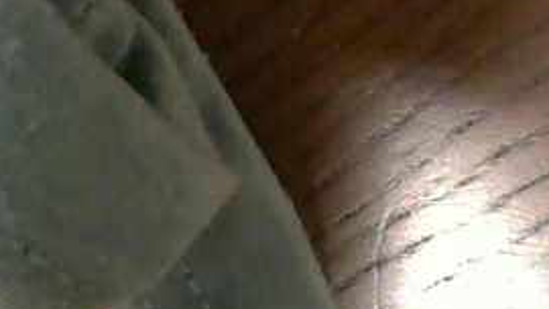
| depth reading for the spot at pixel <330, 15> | 7 centimeters |
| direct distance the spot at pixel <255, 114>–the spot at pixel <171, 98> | 1 centimeter |
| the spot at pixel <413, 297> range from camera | 9 centimeters |
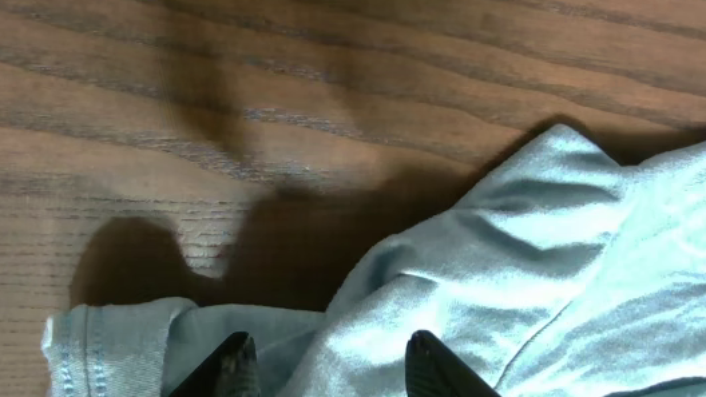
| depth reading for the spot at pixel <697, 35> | 15 centimeters |
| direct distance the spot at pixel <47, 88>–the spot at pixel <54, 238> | 4 centimeters |
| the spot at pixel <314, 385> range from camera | 12 centimeters |
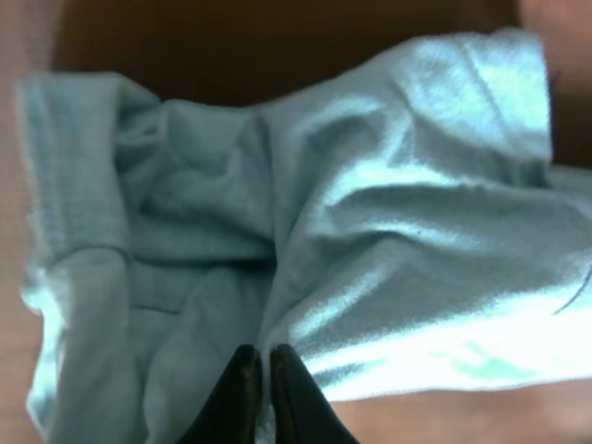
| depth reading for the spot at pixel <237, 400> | 7 centimeters |
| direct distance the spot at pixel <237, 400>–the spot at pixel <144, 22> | 13 centimeters |
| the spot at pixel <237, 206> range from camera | 16 centimeters |
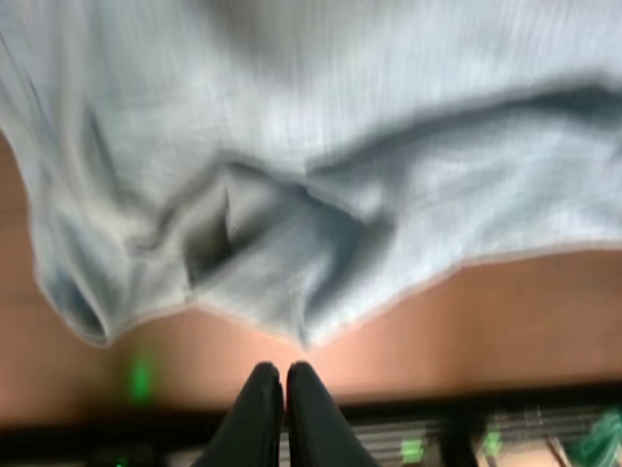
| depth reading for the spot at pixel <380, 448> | 33 centimeters |
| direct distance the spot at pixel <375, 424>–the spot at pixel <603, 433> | 19 centimeters |
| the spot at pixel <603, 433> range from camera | 35 centimeters |
